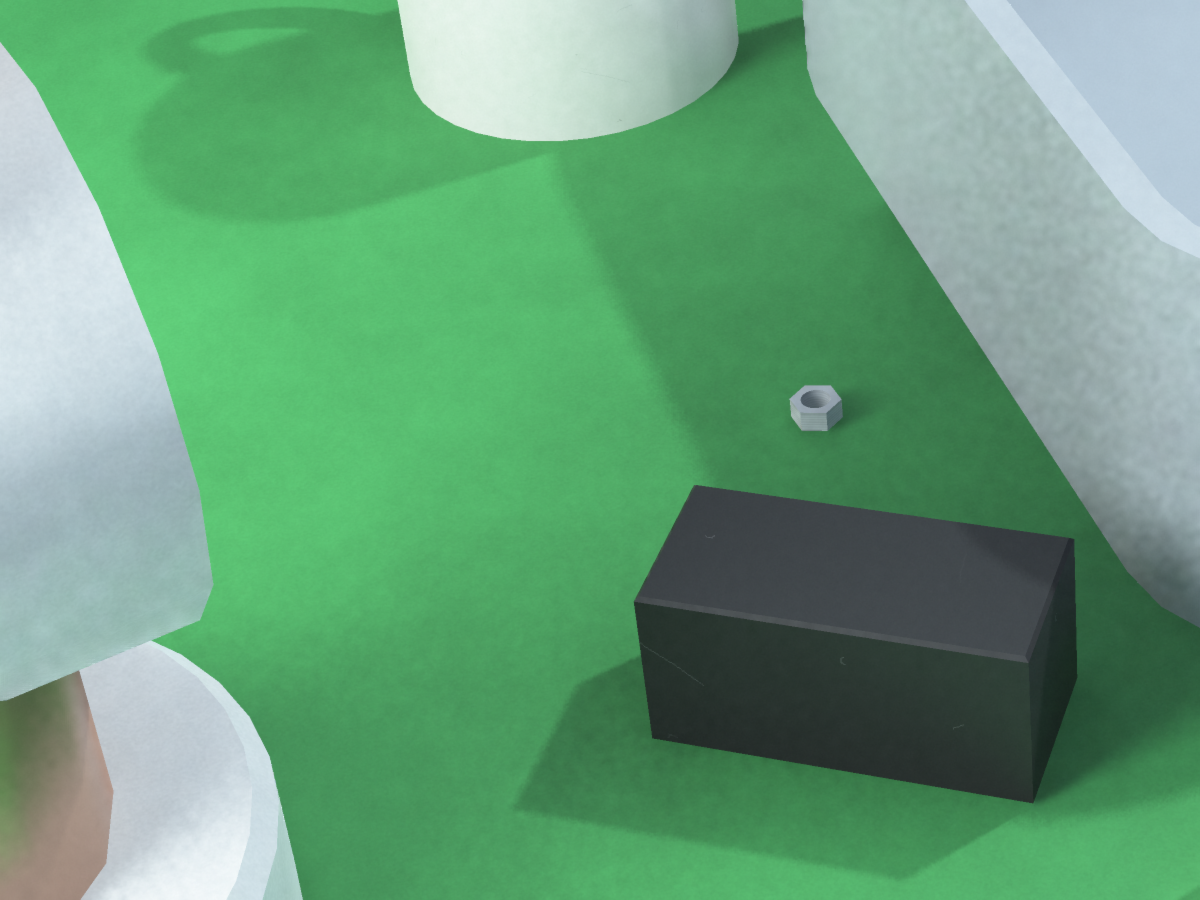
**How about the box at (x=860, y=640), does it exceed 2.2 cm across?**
Yes.

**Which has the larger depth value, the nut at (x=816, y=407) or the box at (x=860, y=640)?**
The nut.

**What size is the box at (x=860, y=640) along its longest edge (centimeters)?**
8.5 cm.

